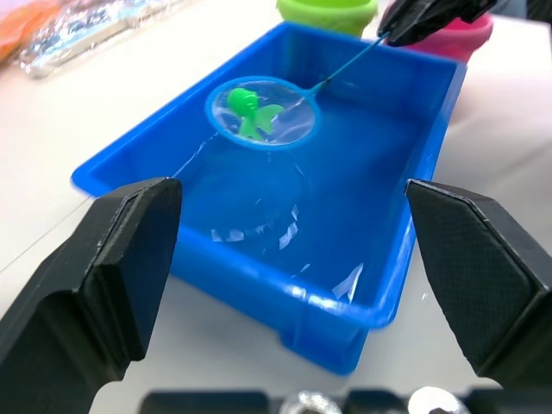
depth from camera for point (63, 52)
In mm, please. 469 millimeters, roughly.
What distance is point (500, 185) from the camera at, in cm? Depth: 32.0 centimeters.
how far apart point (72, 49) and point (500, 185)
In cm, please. Just about 56.5 centimeters.
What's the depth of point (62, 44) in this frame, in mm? Somewhere near 479 millimeters.
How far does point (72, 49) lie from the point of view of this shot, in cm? 47.7 centimeters or so.
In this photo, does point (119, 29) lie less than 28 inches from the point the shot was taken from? yes
